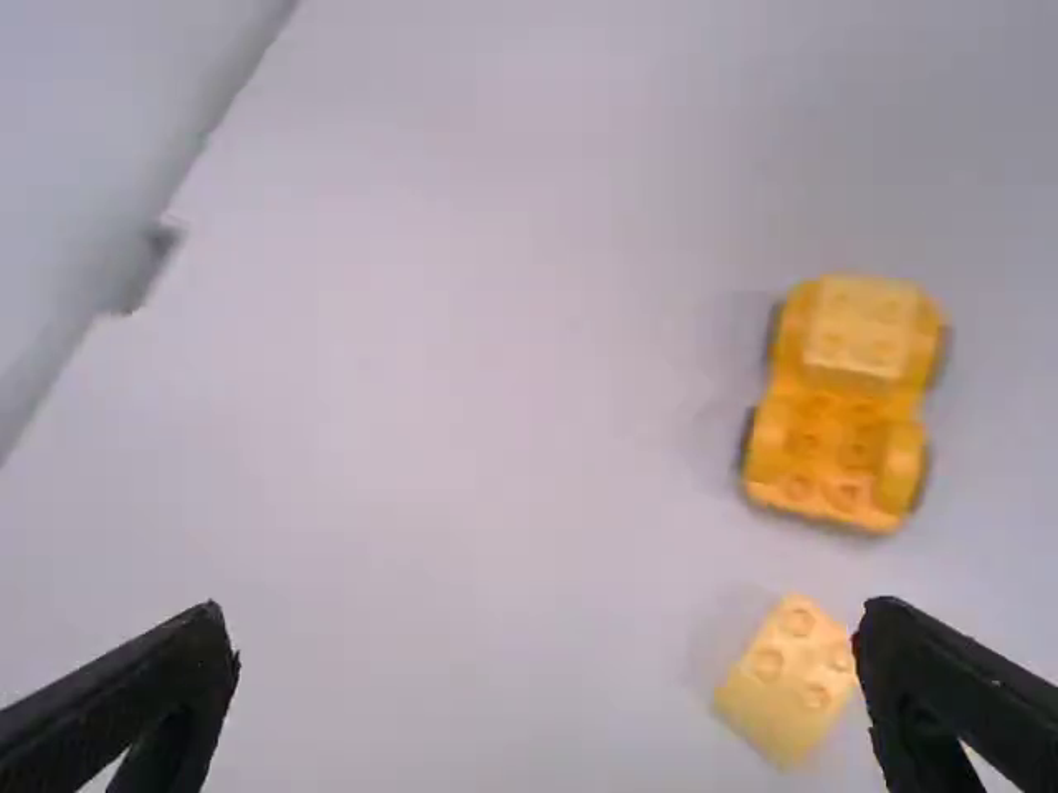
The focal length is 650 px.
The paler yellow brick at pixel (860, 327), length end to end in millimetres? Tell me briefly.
Judging from the image, the paler yellow brick at pixel (860, 327) is about 93mm long.
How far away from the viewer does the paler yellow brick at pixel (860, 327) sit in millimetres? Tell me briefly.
The camera sees the paler yellow brick at pixel (860, 327) at a depth of 229mm.
